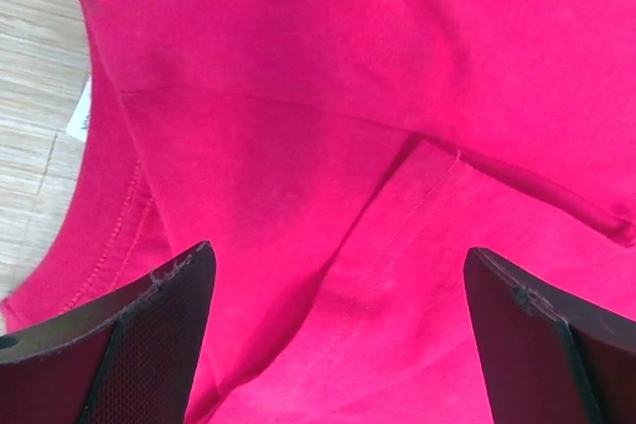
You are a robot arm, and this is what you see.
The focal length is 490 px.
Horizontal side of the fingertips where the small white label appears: left
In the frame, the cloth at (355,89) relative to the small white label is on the right.
